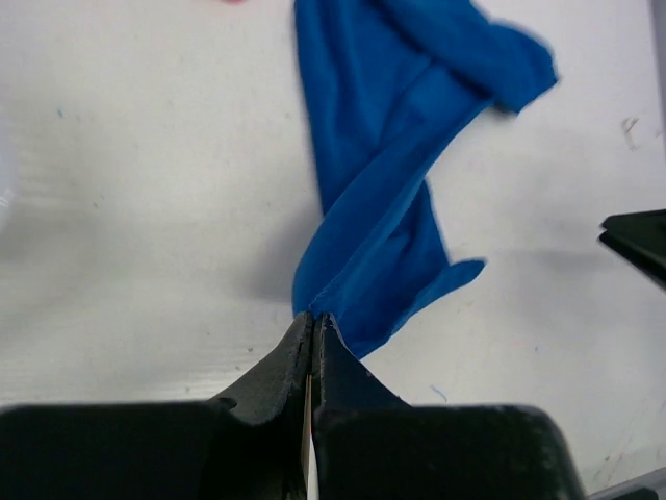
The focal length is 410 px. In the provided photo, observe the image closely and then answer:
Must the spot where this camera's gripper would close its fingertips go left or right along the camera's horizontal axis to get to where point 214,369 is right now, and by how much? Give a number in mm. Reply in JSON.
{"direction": "left", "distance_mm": 82}

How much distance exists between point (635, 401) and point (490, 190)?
33.0 cm

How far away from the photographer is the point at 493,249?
0.424m

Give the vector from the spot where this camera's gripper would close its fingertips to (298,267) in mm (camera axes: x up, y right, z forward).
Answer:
(14, -23, 159)

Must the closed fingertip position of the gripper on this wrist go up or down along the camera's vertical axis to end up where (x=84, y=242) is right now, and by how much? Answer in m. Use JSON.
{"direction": "up", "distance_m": 0.032}

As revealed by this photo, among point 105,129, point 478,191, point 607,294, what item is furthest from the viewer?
point 607,294

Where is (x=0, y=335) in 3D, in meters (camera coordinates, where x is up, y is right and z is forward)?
(-0.050, -0.204, 0.241)

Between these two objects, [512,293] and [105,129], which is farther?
[512,293]

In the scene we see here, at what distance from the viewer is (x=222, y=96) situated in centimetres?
31.8

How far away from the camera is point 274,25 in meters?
0.346

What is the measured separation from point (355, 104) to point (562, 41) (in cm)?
35.4

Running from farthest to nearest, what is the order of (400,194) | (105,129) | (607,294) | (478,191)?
(607,294) → (478,191) → (400,194) → (105,129)

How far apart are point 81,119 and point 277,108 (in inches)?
5.61

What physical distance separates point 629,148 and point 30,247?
2.254 ft

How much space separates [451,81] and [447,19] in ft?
0.195

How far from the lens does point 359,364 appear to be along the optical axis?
3.82 inches

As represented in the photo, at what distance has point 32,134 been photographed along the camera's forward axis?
261 millimetres

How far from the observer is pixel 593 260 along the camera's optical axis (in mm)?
494

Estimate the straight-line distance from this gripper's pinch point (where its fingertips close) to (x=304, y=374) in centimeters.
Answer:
5.5

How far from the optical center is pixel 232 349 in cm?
29.8

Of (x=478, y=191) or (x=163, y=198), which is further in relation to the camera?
(x=478, y=191)

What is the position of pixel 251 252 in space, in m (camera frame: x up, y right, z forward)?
(0.001, -0.068, 0.313)

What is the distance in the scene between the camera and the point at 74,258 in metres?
0.262

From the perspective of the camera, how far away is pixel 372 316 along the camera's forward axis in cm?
34.0

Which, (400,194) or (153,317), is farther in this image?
(400,194)

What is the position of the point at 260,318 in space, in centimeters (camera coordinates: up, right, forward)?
(-4.9, -6.0, 31.0)

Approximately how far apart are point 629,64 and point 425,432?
751 millimetres
